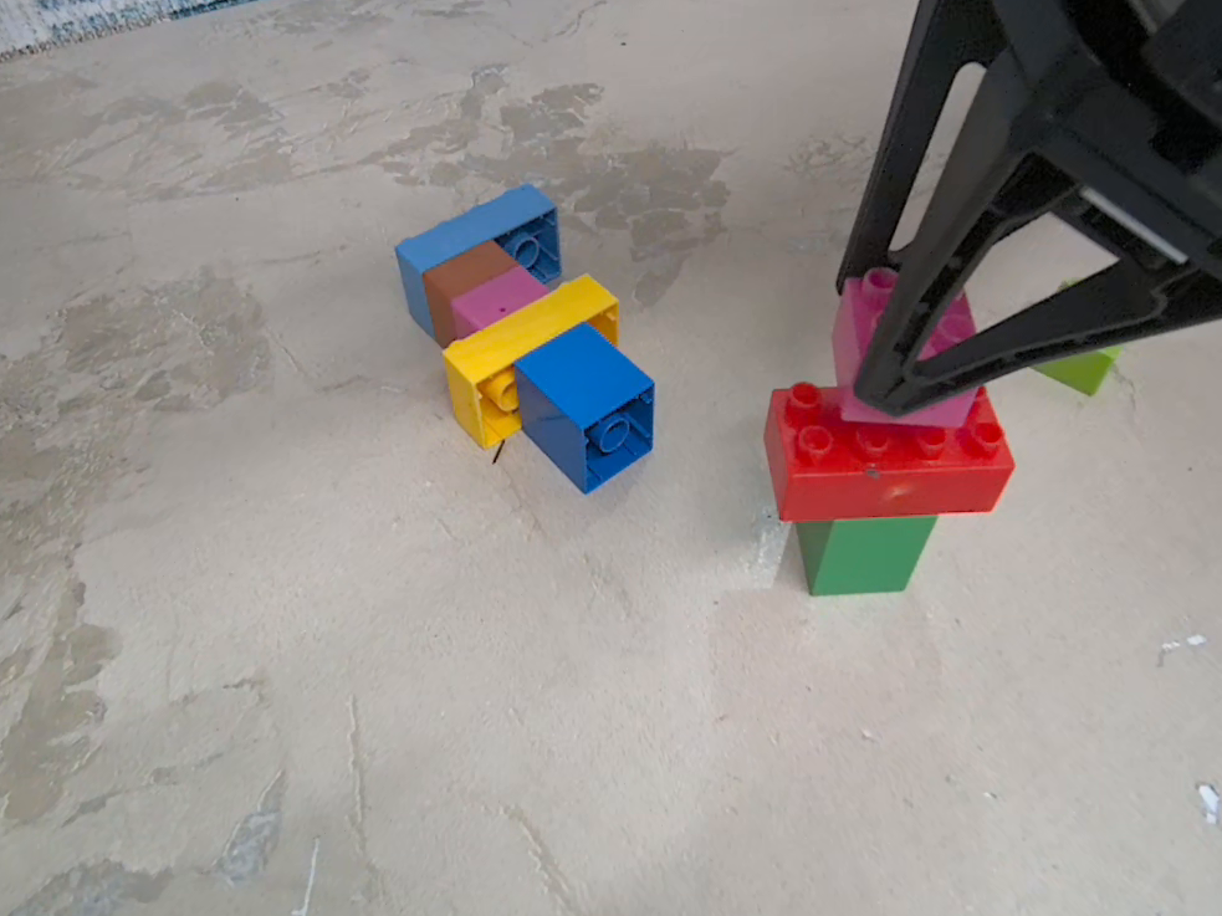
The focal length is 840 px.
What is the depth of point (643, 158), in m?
0.394
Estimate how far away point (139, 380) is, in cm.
31.0
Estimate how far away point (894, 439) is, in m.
0.224
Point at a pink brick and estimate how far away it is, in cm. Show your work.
Location: (514, 288)
Edge pixels: (453, 322), (535, 277)
Span in pixels = sqrt((535 - 453)^2 + (322 - 277)^2) = 94 px
Real span: about 3.3 cm
Depth = focal length * real span / span in pixels = 840 * 3.3 / 94 = 29.5 cm
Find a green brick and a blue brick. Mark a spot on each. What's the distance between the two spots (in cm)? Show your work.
Green brick: pixel (862, 552), depth: about 24.9 cm
Blue brick: pixel (588, 402), depth: about 26.6 cm
Difference across the image: about 9.4 cm
Depth difference = 26.6 - 24.9 = 1.7 cm
Straight-line distance = sqrt(difference across the image^2 + depth difference^2) = sqrt(9.4^2 + 1.7^2) = 9.6 cm
